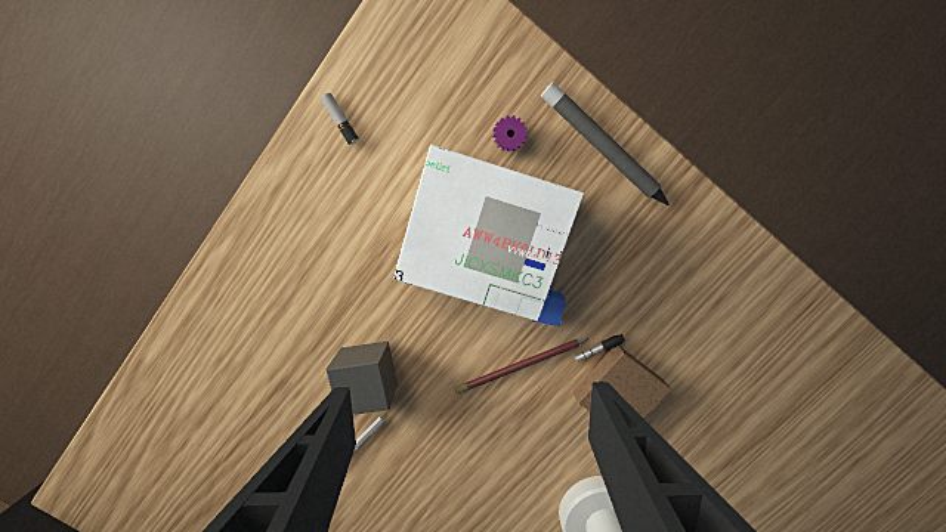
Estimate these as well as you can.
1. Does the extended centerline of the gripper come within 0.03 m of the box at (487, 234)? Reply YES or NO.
YES
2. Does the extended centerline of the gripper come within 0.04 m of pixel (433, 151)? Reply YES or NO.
NO
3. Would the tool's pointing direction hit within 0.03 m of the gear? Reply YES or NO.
NO
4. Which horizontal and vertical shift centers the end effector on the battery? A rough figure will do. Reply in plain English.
Move 0.11 m left and 0.07 m up to align with the battery.
